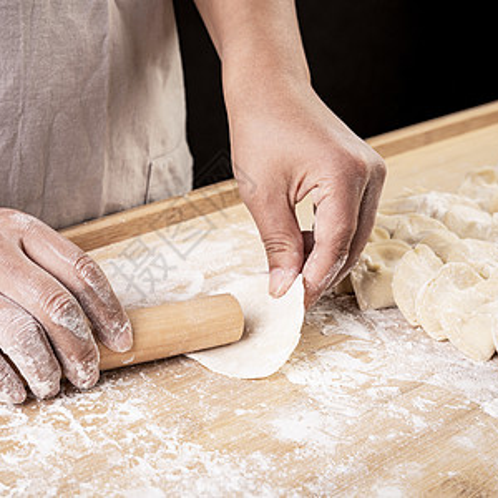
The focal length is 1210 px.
Operator: From this photo, how wide is the dumpling wrapper?
Robot: About 7.0 cm.
Operator: Tell me the distance from the viewpoint to the dumpling wrapper.
Robot: Maybe 70.6 cm.
